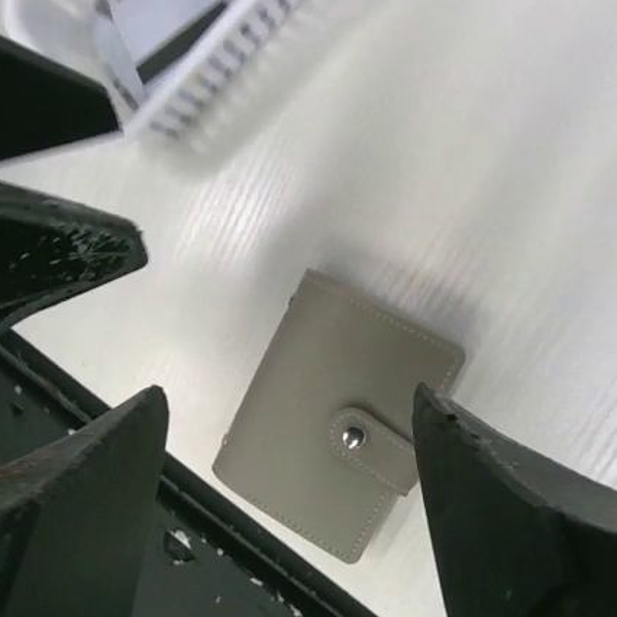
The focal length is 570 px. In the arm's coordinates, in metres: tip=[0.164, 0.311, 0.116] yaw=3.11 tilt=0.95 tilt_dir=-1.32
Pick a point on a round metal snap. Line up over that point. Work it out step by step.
Round metal snap: pixel (354, 438)
Spot straight below the gripper: (370, 377)
Gap right in the image ~ -0.005 m
Gap up in the image ~ -0.024 m
Image right, in the arm's axes = (cos(yaw), sin(yaw)) = (cos(3.11), sin(3.11)) = (-1.000, 0.032)
Image up, in the arm's axes = (-sin(yaw), cos(yaw)) = (-0.032, -1.000)
Move = gap right * image right + gap up * image up = -0.005 * (-1.000, 0.032) + (-0.024) * (-0.032, -1.000) = (0.006, 0.024) m
New position = tip + move = (0.164, 0.311) + (0.006, 0.024) = (0.170, 0.335) m
Distance to move = sqrt(0.006**2 + 0.024**2) = 0.025 m
Lined up before the move (within 0.02 m)? 0.025 >= 0.02, so no
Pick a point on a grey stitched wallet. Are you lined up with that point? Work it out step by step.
Grey stitched wallet: pixel (319, 448)
Spot straight below the gripper: (370, 377)
Gap right in the image ~ -0.021 m
Gap up in the image ~ -0.031 m
Image right, in the arm's axes = (cos(yaw), sin(yaw)) = (cos(3.11), sin(3.11)) = (-1.000, 0.032)
Image up, in the arm's axes = (-sin(yaw), cos(yaw)) = (-0.032, -1.000)
Move = gap right * image right + gap up * image up = -0.021 * (-1.000, 0.032) + (-0.031) * (-0.032, -1.000) = (0.022, 0.030) m
New position = tip + move = (0.164, 0.311) + (0.022, 0.030) = (0.186, 0.341) m
Distance to move = sqrt(0.022**2 + 0.030**2) = 0.037 m
Lined up (within 0.02 m)? 0.037 >= 0.02, so no
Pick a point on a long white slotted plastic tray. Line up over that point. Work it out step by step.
Long white slotted plastic tray: pixel (48, 6)
Spot straight below the gripper: (370, 377)
Gap right in the image ~ -0.155 m
Gap up in the image ~ 0.175 m
Image right, in the arm's axes = (cos(yaw), sin(yaw)) = (cos(3.11), sin(3.11)) = (-1.000, 0.032)
Image up, in the arm's axes = (-sin(yaw), cos(yaw)) = (-0.032, -1.000)
Move = gap right * image right + gap up * image up = -0.155 * (-1.000, 0.032) + 0.175 * (-0.032, -1.000) = (0.149, -0.180) m
New position = tip + move = (0.164, 0.311) + (0.149, -0.180) = (0.313, 0.131) m
Distance to move = sqrt(0.149**2 + (-0.180)**2) = 0.234 m
Lined up before the move (within 0.02 m)? 0.234 >= 0.02, so no
